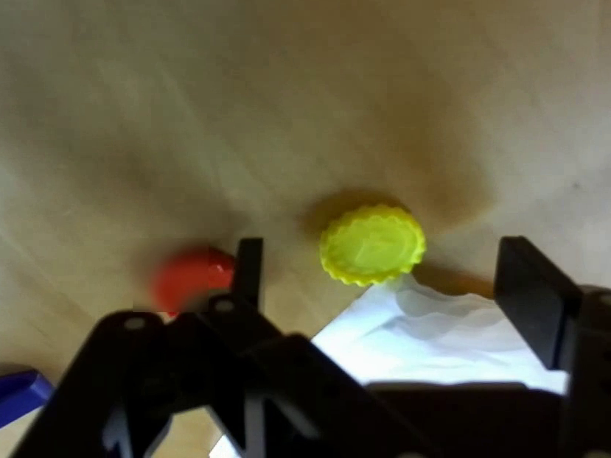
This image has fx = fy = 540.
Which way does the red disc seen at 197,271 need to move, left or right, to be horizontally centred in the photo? Right
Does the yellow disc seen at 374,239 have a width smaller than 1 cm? No
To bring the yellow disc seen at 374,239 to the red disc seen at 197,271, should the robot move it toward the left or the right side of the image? Left
